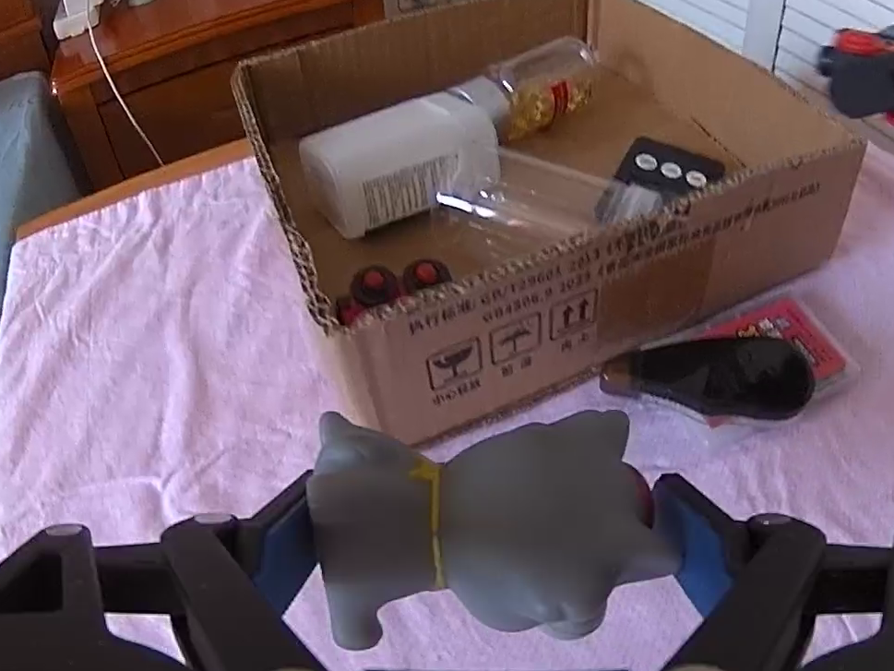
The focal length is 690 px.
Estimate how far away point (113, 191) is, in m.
0.412
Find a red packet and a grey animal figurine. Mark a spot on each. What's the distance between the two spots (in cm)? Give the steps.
Red packet: at (808, 339), depth ~ 28.7 cm
Grey animal figurine: at (531, 514), depth ~ 12.5 cm
Gap across the image ~ 13.8 cm
Depth gap = 28.7 - 12.5 = 16.2 cm
Straight-line distance = sqrt(gap across the image**2 + depth gap**2) = sqrt(13.8**2 + 16.2**2) = 21.3 cm
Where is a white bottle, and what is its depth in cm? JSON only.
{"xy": [402, 163], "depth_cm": 30.9}
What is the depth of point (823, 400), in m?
0.275
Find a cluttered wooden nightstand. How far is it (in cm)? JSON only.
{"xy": [208, 43], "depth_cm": 80.4}
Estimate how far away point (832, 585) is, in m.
0.084
